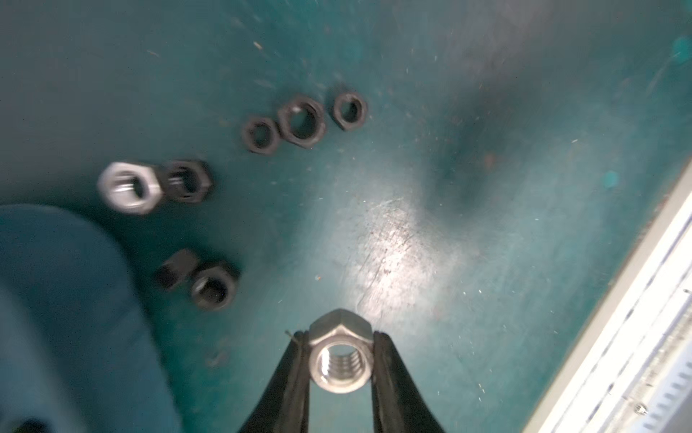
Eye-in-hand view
Kindly provide the distance between the spot at pixel x=501, y=329 and the storage box at pixel x=56, y=300. I need it in millimeters.
248 mm
depth from camera for the spot at pixel x=468, y=182
I need it in millimeters.
153 mm
Is the distance from the camera to the storage box at pixel x=56, y=300 smaller than the distance from the camera to the spot at pixel x=440, y=234? Write 1 for yes and 0 for no.
1
